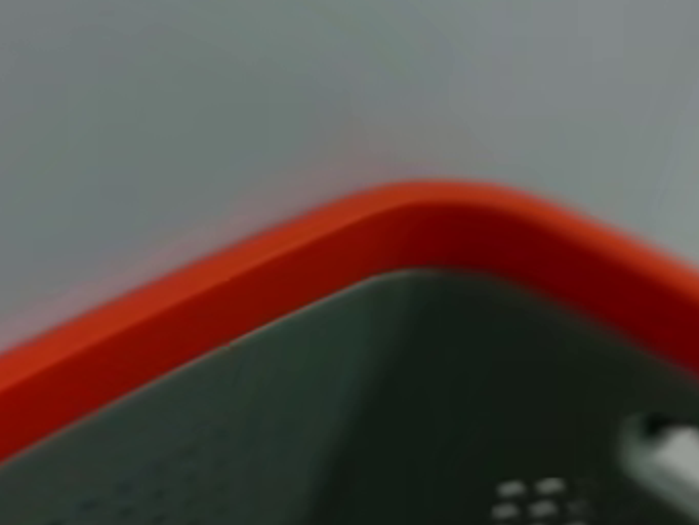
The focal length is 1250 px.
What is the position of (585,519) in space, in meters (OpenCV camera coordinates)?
(0.064, 0.070, 0.357)

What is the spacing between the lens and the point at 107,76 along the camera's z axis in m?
0.24

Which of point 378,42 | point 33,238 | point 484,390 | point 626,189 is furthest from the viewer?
point 626,189

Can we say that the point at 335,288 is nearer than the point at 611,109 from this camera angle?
Yes

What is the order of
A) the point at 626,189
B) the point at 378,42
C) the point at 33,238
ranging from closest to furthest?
the point at 33,238 < the point at 378,42 < the point at 626,189

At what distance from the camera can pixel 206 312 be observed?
29.1cm

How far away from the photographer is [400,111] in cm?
32.1

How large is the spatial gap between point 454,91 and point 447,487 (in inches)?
4.73

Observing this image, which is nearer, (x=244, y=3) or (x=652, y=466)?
(x=244, y=3)

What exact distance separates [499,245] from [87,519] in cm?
12.5

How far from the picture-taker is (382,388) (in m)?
0.35

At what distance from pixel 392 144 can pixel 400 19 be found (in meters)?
0.04

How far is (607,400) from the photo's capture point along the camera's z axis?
0.33m

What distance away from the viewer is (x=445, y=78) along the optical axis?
327 mm

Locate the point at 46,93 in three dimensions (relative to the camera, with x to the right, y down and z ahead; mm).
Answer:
(-58, -33, 236)

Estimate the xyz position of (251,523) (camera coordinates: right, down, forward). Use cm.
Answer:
(-2.8, 7.3, 35.3)

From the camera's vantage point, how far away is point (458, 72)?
330mm

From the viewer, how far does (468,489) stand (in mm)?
376

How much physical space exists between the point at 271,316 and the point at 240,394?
23 mm

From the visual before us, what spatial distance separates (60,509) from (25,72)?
0.11 m

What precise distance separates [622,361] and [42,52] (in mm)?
170

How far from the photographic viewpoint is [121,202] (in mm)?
267
